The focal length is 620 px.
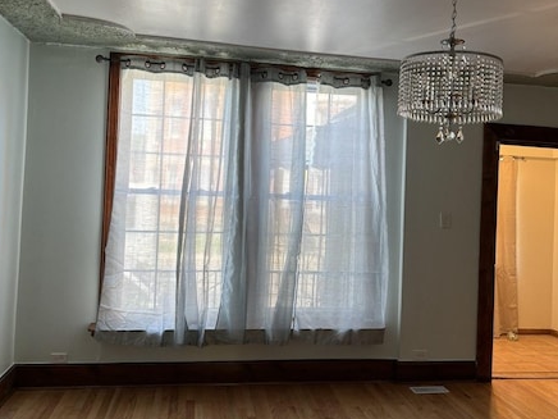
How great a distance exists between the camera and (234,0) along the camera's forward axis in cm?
304

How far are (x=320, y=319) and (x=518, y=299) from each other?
125 inches

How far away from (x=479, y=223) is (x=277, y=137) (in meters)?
1.75

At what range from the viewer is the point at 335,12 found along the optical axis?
312 cm

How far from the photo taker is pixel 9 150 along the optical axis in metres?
4.04

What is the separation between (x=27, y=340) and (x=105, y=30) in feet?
7.17

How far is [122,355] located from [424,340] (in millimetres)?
2240

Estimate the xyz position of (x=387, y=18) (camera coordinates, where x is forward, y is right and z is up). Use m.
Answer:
(3.20, 0.58, 1.02)

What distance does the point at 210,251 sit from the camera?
14.6ft

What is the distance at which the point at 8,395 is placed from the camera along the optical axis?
13.9 feet

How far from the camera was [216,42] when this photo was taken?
3.99 metres

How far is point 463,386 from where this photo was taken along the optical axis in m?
4.68

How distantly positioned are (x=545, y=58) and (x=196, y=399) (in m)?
3.24

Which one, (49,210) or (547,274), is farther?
(547,274)

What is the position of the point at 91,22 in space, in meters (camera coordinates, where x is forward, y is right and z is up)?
(3.64, -1.10, 1.10)

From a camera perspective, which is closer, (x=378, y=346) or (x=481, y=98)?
(x=481, y=98)

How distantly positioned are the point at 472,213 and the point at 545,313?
2692 mm

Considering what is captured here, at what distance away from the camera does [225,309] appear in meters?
4.46

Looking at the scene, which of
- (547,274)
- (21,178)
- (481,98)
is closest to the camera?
(481,98)

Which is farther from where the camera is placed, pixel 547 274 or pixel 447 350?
pixel 547 274

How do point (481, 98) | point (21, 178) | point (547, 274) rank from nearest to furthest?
point (481, 98) → point (21, 178) → point (547, 274)

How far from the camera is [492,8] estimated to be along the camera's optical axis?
9.49 feet

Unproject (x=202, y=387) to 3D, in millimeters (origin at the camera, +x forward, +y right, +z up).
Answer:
(4526, -536, -1263)
